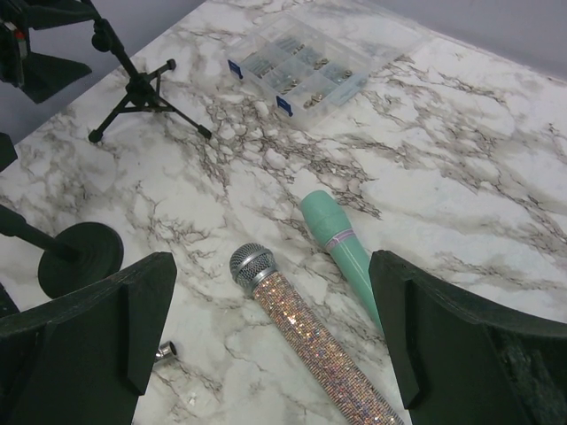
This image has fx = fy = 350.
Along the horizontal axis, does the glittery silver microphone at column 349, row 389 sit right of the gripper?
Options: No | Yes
Yes
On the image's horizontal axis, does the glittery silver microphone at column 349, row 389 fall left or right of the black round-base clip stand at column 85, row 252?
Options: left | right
right
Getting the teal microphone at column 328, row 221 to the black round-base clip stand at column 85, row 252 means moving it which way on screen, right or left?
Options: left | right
left
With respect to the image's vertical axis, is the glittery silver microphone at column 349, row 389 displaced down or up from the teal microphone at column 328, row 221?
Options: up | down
down
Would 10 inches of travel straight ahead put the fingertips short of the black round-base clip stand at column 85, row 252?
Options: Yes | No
No
